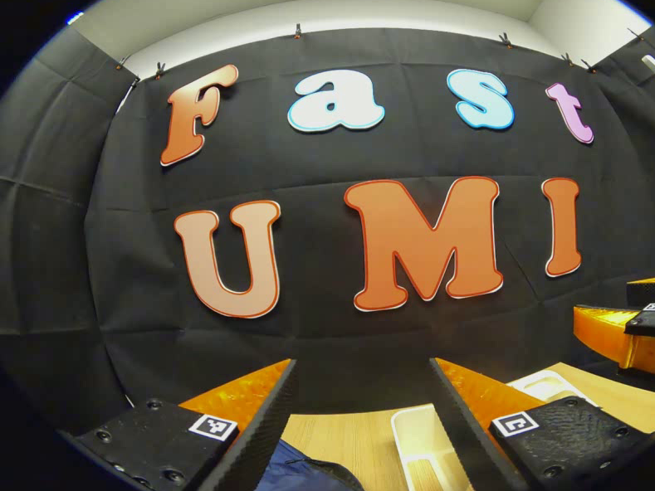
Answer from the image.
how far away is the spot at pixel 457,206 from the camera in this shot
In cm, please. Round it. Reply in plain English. The camera is separated from the spot at pixel 457,206 by 54 centimetres.
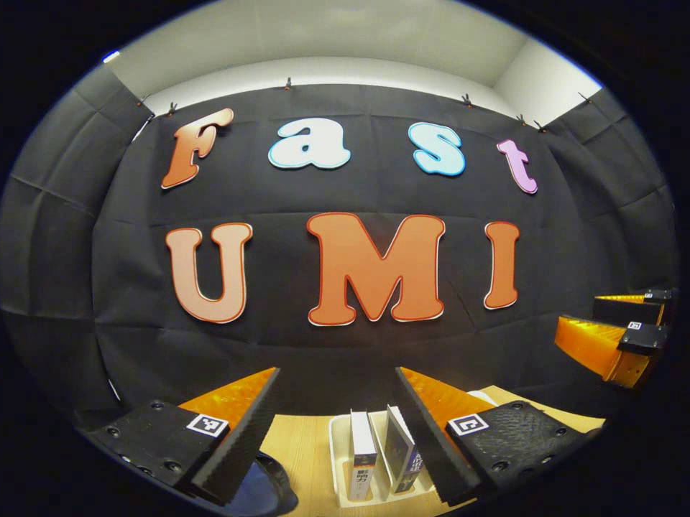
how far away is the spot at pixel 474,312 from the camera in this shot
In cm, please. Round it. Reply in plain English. The camera is separated from the spot at pixel 474,312 by 59 centimetres.
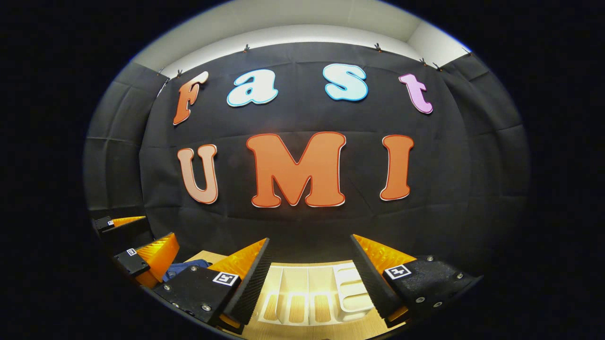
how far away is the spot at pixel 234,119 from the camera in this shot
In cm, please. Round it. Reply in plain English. The camera is separated from the spot at pixel 234,119 by 50 centimetres.
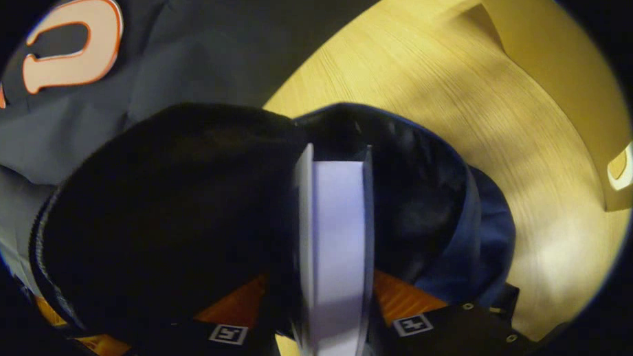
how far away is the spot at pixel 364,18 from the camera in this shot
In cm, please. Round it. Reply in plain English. The camera is separated from the spot at pixel 364,18 by 31 centimetres.
